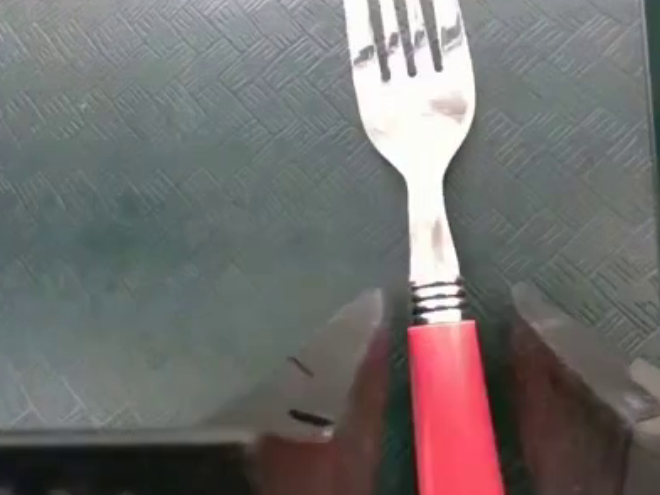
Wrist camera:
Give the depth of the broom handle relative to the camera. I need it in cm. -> not visible
please estimate depth for the pink handle
I need it in cm. -> roughly 9.7 cm
